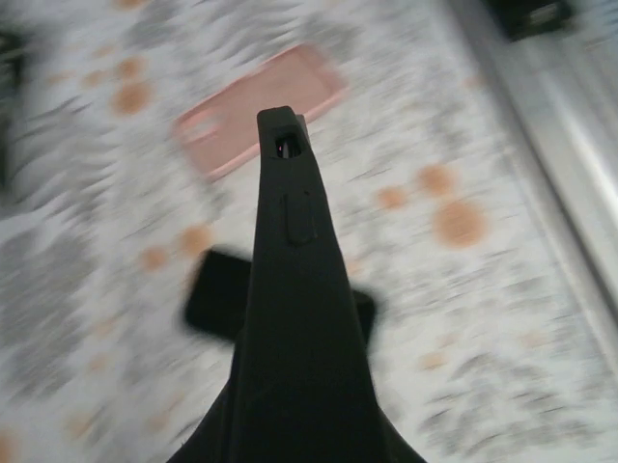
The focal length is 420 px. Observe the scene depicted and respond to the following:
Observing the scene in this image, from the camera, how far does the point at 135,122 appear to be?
39.7 cm

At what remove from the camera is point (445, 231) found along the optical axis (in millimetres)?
328

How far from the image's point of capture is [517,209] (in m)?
0.329

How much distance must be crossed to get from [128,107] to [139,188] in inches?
3.72

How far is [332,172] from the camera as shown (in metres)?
0.356

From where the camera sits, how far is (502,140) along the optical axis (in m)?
0.351

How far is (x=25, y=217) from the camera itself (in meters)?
0.373

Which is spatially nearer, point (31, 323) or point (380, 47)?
point (31, 323)

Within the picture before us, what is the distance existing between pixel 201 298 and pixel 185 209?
0.083 meters

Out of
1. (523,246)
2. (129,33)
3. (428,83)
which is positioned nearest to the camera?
(523,246)

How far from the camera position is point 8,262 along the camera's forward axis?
0.358 m

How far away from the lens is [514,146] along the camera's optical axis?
348mm

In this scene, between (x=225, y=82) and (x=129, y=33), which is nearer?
(x=225, y=82)

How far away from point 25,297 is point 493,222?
1.284 ft

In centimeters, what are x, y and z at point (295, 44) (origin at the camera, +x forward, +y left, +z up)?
(40.9, 1.3, 18.4)

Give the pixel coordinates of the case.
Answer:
[279, 104]

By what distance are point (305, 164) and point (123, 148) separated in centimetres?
35.3

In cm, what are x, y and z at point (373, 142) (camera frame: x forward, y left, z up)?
(36.3, -5.5, 7.7)
